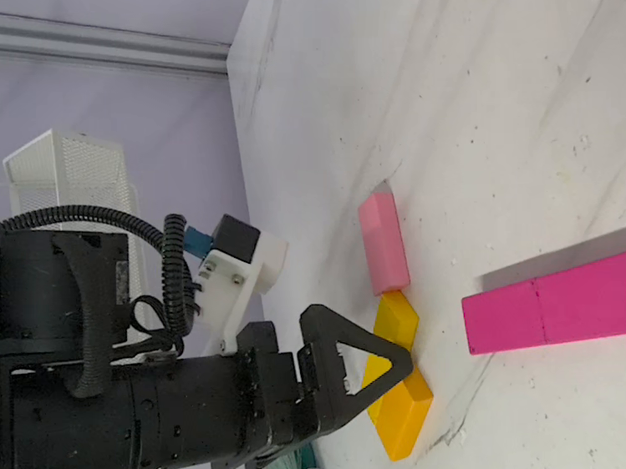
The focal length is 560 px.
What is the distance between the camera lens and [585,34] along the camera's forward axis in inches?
8.68

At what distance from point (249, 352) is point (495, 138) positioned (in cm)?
18.3

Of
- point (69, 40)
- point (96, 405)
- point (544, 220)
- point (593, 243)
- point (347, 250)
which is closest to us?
point (593, 243)

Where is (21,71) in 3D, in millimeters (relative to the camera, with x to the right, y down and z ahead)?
(-314, -169, 765)

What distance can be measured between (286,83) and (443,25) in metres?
0.275

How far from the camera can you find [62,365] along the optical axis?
1.043 feet

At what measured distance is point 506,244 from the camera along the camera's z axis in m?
0.274

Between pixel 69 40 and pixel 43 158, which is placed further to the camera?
pixel 69 40

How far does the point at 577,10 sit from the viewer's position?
0.224 meters

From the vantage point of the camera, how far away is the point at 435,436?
0.347 meters

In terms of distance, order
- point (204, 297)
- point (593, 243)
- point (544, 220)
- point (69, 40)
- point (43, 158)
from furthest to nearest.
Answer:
1. point (69, 40)
2. point (43, 158)
3. point (204, 297)
4. point (544, 220)
5. point (593, 243)

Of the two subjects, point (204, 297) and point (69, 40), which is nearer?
point (204, 297)

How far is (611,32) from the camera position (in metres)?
0.208

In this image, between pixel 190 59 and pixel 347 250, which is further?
pixel 190 59

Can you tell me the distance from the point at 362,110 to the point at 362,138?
0.019 meters

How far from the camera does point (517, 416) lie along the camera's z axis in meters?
0.269

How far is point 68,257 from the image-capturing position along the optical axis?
306mm

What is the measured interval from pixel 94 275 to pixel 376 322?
0.172m

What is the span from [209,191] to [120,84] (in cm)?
15.5

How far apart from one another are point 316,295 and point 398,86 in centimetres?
22.6

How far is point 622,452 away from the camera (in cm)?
20.5

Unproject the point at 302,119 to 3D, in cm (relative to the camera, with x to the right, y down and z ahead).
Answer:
(-0.3, -9.7, 54.5)

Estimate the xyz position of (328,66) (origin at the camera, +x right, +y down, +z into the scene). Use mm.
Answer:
(19, -126, 479)
